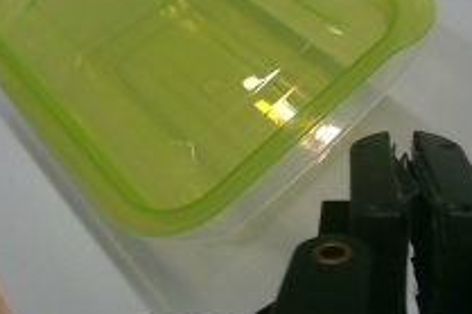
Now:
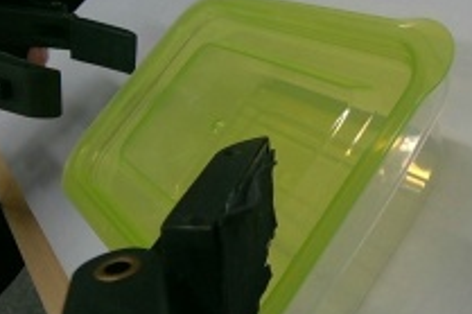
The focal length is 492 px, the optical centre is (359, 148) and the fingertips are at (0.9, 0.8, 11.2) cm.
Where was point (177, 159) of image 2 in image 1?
[107, 25]
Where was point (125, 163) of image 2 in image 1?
[35, 11]
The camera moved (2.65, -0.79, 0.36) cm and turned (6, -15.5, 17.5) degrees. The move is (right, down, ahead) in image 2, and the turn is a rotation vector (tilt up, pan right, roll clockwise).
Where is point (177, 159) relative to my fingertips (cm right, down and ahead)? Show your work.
In image 1: (107, 25)
Lens distortion: small
Without the rotation = (107, 25) rotated by (-6, 15.5, -17.5) degrees = (244, 140)
Shift in x = 244 − 177 = 67 px
Pixels from centre = 244 − 359 = -115 px
Depth = (focal length × move right − pixels from centre × move ahead) ÷ shift = (492 × 2.65 − (-115) × 0.36) ÷ 67 = (1303.8 − (-41.4)) ÷ 67 = 1345.2 ÷ 67 = 20.1 cm
Right of the camera = (x − centre x) × depth ÷ focal length = (177 − 359) × 20.1 ÷ 492 = -7.4 cm
Down from the camera = (y − centre y) × depth ÷ focal length = (159 − 148) × 20.1 ÷ 492 = 0.4 cm
Offset = (right, down, depth) − fingertips = (-7.4, 0.4, 20.1) − (0.9, 0.8, 11.2) = (-8.3, -0.4, 8.9) cm
Between the fingers? no
